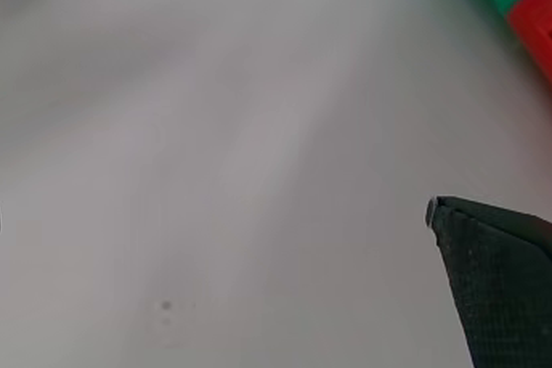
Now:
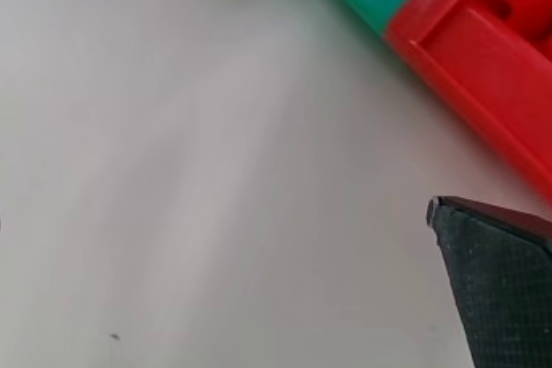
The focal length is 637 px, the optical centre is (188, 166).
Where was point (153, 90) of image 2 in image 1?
[239, 41]
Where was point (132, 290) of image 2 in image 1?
[188, 259]
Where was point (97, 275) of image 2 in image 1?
[154, 237]
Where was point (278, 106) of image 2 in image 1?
[372, 78]
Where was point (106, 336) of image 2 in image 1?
[156, 304]
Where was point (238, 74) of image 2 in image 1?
[334, 35]
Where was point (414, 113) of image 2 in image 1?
[525, 107]
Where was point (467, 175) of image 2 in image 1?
out of view
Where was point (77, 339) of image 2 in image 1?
[126, 302]
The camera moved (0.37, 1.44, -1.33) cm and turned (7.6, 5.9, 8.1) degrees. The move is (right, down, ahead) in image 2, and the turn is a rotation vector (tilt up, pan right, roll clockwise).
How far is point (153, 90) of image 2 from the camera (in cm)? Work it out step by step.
Same point in image 1: (239, 41)
Lens distortion: small
Without the rotation = (239, 41) rotated by (-7.6, -5.9, -8.1) degrees = (161, 126)
Parallax in y = 126 - 90 = 36 px
Pixels from centre = 126 - 166 = -40 px
Depth = (focal length × move down - pixels from centre × move ahead) / parallax = (637 × 1.44 - (-40) × (-1.33)) / 36 = (917.28 - 53.2) / 36 = 864.08 / 36 = 24.0 cm
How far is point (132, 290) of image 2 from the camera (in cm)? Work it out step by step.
Same point in image 1: (188, 259)
Lens distortion: small
Without the rotation = (188, 259) rotated by (-7.6, -5.9, -8.1) degrees = (141, 352)
Parallax in y = 352 - 290 = 62 px
Pixels from centre = 352 - 166 = 186 px
Depth = (focal length × move down - pixels from centre × move ahead) / parallax = (637 × 1.44 - 186 × (-1.33)) / 62 = (917.28 - (-247.38)) / 62 = 1164.66 / 62 = 18.8 cm
